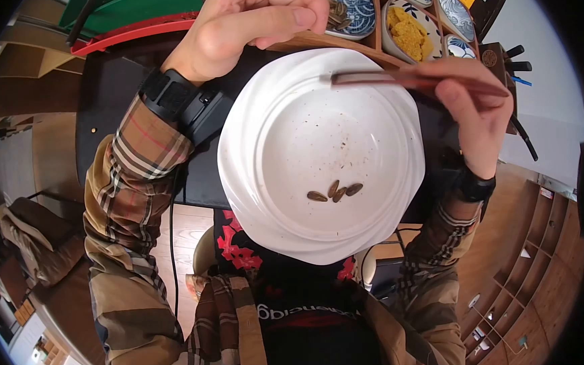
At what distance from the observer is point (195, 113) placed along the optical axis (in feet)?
0.522

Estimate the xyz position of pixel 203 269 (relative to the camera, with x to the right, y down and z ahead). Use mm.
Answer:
(-231, 230, 476)

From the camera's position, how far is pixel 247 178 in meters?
0.180

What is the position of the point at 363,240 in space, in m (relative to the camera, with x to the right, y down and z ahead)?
(0.082, 0.065, 0.218)

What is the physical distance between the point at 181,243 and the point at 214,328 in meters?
0.949

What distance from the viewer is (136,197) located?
0.155m

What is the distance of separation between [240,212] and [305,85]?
0.426 ft

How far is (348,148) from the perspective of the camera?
223 millimetres

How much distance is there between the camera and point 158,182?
0.168 meters

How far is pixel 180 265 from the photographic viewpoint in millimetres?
1015

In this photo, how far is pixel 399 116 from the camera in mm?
187

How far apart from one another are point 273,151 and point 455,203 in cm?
23.1

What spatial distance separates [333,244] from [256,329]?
13.4cm

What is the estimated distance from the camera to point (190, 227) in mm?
999

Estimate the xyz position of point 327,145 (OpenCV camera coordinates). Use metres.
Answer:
(0.038, -0.040, 0.218)

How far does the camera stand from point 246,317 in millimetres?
214
